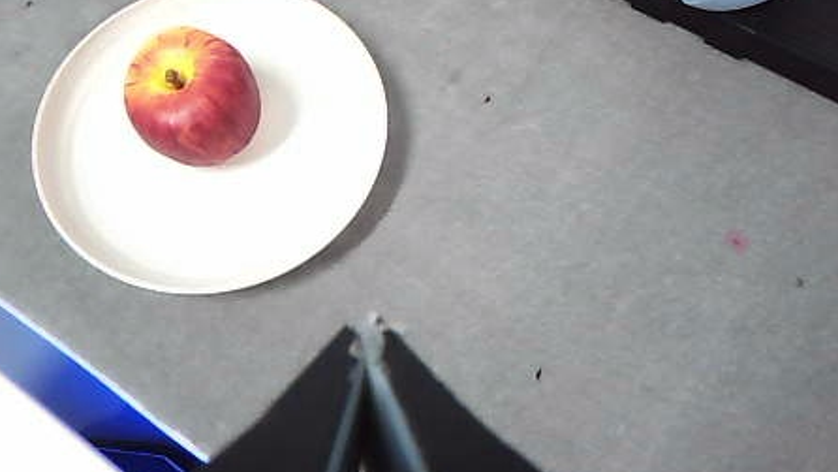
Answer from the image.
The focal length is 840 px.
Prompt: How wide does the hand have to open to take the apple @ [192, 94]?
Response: Measured across, the apple @ [192, 94] comes to 2.9 inches.

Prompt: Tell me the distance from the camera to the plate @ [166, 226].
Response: The depth of the plate @ [166, 226] is 18.5 inches.

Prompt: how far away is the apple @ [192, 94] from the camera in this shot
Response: From the lens, the apple @ [192, 94] is about 17.2 inches away.

